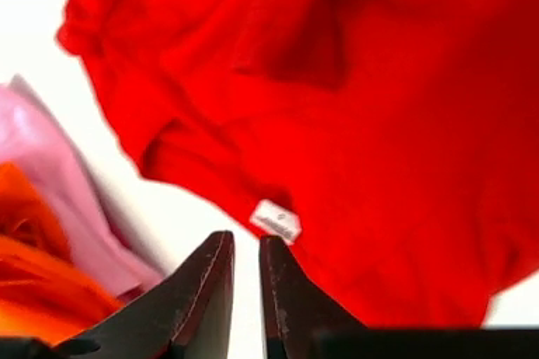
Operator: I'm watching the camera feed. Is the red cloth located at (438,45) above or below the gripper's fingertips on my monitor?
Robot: Above
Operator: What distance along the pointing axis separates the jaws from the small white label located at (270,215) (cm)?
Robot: 9.1 cm
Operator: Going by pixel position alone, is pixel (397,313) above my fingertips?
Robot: No
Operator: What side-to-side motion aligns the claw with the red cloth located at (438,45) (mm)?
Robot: Right by 72 mm
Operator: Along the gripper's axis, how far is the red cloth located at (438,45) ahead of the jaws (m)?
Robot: 0.094 m
